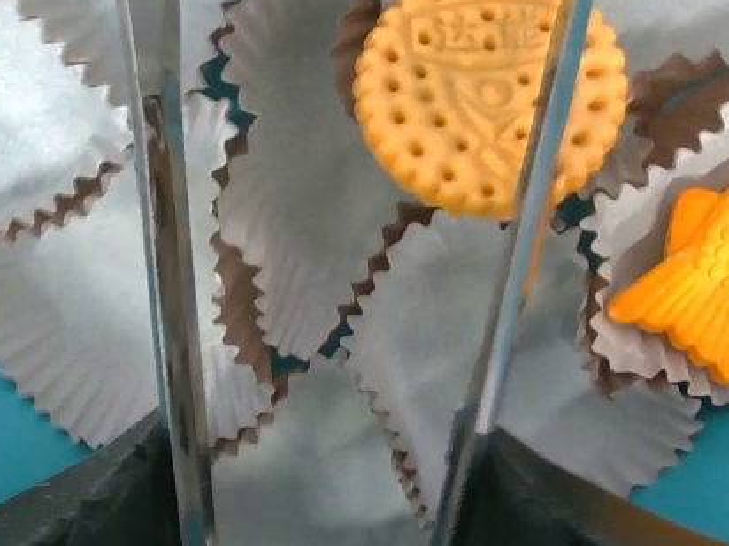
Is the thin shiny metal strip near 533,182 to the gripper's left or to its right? right
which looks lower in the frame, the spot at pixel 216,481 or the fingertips the spot at pixel 216,481
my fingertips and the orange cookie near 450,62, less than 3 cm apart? no
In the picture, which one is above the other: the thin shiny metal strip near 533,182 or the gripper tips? the thin shiny metal strip near 533,182
